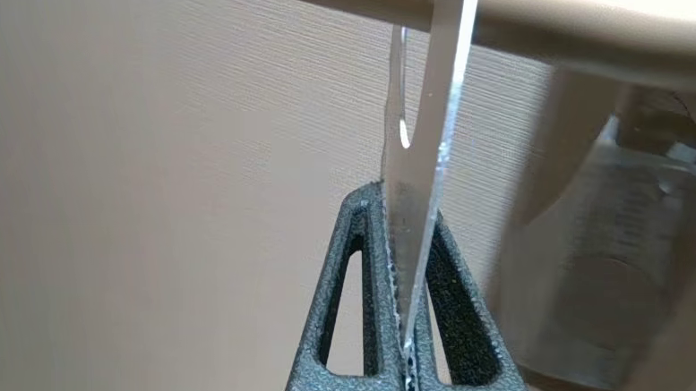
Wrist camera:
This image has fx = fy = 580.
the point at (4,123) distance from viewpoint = 0.384 m
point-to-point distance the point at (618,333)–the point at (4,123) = 0.387 m
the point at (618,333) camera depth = 0.181 m
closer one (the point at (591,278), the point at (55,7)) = the point at (591,278)
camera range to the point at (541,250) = 0.183 m
